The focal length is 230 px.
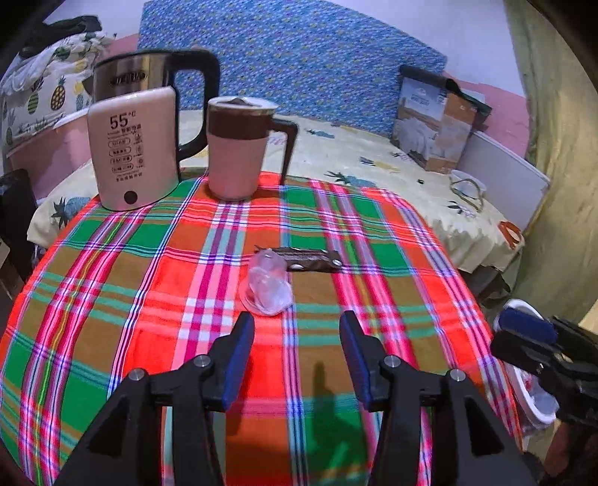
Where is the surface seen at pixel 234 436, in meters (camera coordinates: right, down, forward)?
(-0.039, 0.114, 0.110)

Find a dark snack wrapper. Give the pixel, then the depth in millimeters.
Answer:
[312,259], 232 millimeters

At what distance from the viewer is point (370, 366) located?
7.6cm

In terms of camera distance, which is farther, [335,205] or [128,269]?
[335,205]

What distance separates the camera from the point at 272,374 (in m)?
0.149

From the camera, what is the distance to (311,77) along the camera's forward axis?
1006mm

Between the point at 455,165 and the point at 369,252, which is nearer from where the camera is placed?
the point at 369,252

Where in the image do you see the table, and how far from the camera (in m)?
(111,336), 0.133 m

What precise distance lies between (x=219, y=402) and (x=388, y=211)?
0.374 meters

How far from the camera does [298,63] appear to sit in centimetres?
93.5

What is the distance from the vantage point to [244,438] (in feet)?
0.364

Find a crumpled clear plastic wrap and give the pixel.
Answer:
(267,286)

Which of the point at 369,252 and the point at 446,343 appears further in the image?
the point at 369,252

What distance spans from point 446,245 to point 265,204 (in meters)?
0.594

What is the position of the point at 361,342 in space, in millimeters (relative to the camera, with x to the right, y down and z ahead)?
(28, 36, 90)

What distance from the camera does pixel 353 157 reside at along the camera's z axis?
839 mm

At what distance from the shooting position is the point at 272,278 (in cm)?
18.5

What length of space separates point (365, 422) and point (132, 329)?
0.192 m

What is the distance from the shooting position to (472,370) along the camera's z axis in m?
0.166

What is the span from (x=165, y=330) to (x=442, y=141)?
1.377m
